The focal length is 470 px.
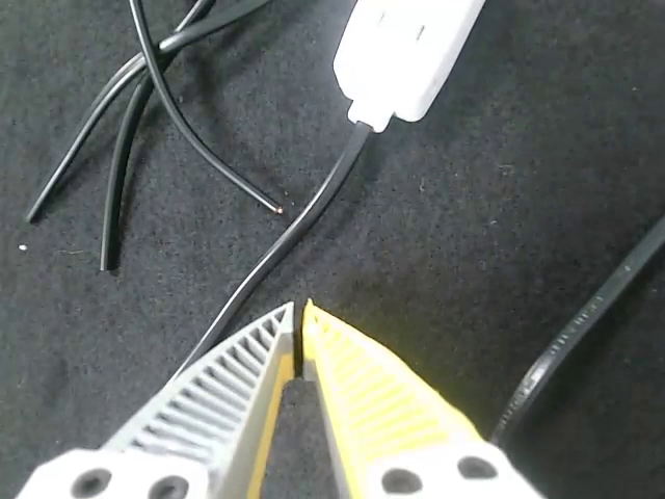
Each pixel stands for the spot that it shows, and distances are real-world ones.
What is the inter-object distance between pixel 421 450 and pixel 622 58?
0.407 feet

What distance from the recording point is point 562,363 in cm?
12.7

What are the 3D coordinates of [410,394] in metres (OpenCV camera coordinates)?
(0.017, 0.030, 0.093)

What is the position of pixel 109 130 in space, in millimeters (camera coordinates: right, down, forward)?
(-74, -40, 165)

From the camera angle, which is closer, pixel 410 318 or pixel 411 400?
pixel 411 400

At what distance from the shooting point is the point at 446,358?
0.435ft

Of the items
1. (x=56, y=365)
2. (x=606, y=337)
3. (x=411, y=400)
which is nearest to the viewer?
(x=411, y=400)

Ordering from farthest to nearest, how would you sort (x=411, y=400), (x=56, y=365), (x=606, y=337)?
(x=56, y=365), (x=606, y=337), (x=411, y=400)

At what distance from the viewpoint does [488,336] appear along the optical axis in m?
0.131

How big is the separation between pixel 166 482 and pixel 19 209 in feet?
0.453

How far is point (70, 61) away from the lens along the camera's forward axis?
17.3 centimetres

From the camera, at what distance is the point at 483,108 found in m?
0.140

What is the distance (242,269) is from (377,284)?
43 mm

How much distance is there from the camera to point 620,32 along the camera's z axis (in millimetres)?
136

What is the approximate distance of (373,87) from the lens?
133 mm

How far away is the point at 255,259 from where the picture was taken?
14.8 centimetres

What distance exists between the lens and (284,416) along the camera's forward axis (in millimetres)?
140

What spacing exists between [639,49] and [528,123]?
37 mm

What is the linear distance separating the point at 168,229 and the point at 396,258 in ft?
0.245

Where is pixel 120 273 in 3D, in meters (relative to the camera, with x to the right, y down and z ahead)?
(-0.067, 0.010, 0.157)

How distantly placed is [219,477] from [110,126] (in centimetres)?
13.3

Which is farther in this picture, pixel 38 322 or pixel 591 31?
pixel 38 322
